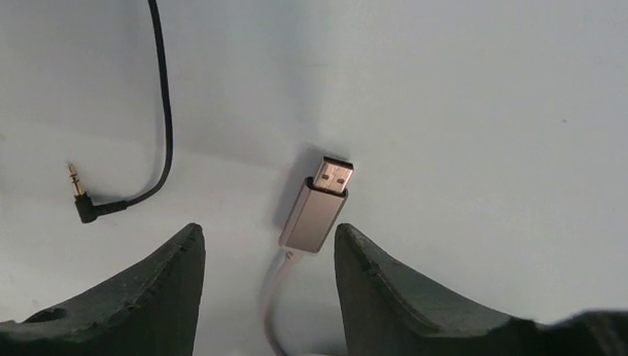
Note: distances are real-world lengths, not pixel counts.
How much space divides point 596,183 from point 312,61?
0.104 metres

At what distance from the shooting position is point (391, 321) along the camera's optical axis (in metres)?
0.080

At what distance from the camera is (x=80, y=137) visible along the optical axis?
0.184 metres

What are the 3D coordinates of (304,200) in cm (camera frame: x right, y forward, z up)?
(-0.4, 17.3, -0.9)

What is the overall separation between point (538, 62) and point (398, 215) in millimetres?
72

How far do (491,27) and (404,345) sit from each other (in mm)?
101

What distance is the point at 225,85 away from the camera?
0.521 ft

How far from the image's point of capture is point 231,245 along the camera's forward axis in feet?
0.671

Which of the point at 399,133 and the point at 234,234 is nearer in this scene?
the point at 399,133

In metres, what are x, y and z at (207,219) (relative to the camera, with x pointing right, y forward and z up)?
(-0.049, 0.198, -0.019)

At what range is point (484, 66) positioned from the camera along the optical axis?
14.1 centimetres

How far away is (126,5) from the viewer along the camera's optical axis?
5.82 inches

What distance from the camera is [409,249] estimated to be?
188 mm

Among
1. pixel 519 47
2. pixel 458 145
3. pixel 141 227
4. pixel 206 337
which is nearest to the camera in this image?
pixel 519 47

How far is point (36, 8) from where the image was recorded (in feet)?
0.503

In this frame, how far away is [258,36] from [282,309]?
0.138m

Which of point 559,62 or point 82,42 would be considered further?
point 82,42

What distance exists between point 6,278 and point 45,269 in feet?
0.126

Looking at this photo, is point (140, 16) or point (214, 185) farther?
point (214, 185)

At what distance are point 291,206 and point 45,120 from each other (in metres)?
0.114

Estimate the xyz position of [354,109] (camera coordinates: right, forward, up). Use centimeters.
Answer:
(1.4, 15.6, 2.4)

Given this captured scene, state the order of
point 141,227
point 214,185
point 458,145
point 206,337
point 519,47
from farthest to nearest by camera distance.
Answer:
point 206,337 > point 141,227 > point 214,185 > point 458,145 > point 519,47

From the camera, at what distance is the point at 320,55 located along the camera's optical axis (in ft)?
0.482
